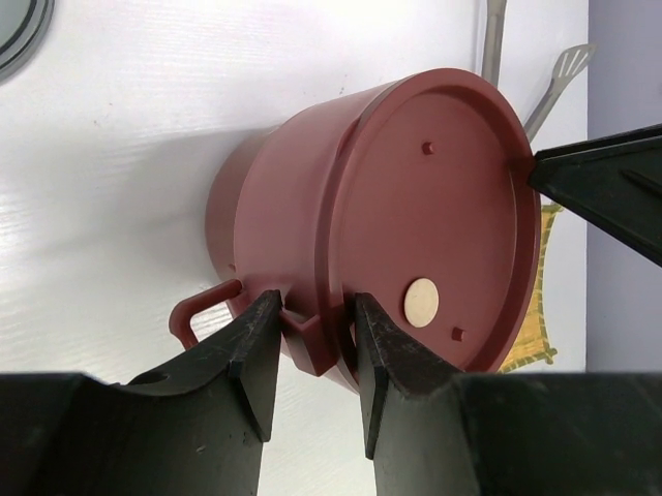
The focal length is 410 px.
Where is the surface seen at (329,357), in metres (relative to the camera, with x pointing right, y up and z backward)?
(-0.001, -0.033, -0.128)

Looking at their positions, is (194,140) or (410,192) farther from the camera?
(194,140)

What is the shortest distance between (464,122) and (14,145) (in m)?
0.224

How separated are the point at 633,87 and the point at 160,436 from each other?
0.734 meters

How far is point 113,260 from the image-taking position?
0.241 meters

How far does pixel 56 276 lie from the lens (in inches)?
8.86

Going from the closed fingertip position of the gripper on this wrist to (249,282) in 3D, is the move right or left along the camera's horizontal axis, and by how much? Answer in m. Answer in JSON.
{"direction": "left", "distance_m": 0.028}

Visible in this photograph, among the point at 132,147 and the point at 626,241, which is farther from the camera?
the point at 132,147

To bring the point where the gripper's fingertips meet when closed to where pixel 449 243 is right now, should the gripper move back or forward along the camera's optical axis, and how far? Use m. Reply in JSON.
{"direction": "forward", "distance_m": 0.030}

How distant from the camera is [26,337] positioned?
0.721ft

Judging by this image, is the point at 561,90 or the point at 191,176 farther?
the point at 561,90

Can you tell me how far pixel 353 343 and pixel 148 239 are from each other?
17.5 centimetres

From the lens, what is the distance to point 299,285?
13.3cm

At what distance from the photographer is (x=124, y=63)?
0.759 feet

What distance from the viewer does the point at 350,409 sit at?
369 mm

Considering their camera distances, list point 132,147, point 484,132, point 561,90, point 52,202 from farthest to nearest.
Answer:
point 561,90 > point 132,147 > point 52,202 > point 484,132

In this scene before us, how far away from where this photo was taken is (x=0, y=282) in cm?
21.1

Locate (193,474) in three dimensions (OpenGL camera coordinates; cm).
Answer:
(-2.2, -3.5, -6.3)

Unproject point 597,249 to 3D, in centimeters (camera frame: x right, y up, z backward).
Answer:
(43.6, 0.7, -66.3)

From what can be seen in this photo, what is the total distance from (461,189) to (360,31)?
8.50 inches

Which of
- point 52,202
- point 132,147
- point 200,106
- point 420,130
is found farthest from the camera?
point 200,106

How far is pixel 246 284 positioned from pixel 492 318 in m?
0.129

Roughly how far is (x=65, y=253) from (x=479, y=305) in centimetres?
22.7

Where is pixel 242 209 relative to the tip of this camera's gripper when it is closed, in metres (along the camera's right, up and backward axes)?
(-0.032, 0.035, -0.018)

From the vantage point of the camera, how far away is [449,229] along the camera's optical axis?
0.583 feet

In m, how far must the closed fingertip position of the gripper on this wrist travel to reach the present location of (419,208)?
0.055

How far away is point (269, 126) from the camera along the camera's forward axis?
290mm
